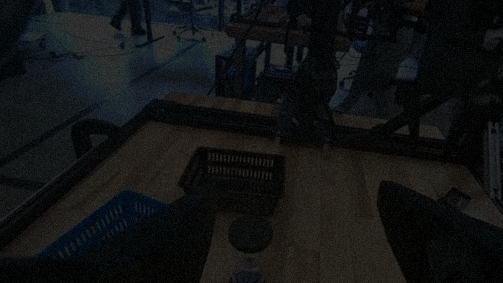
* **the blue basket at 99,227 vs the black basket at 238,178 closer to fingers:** The blue basket
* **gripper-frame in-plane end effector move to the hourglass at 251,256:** Left 3.6 cm, down 16.6 cm
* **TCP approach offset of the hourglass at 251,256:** 16.0 cm
